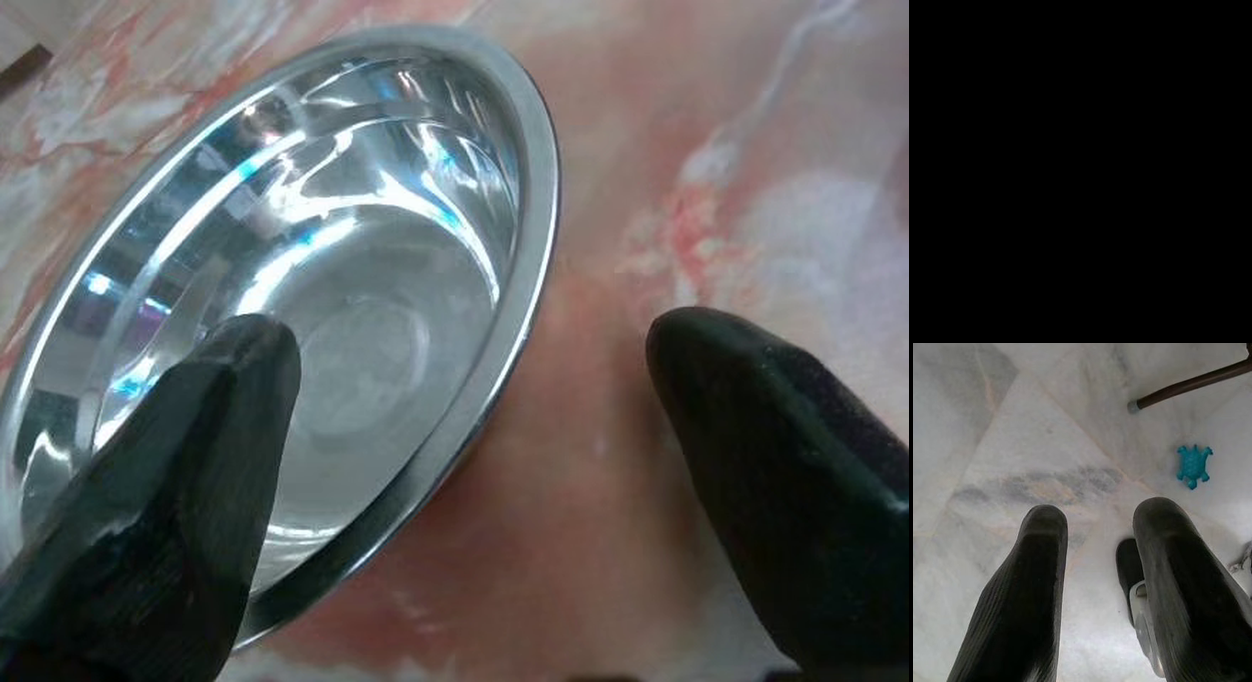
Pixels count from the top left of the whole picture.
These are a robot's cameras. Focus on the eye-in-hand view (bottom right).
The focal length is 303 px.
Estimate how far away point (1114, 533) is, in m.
0.623
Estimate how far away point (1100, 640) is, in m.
0.622
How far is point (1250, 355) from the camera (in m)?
0.463
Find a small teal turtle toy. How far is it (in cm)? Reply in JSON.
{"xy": [1193, 464], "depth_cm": 60.4}
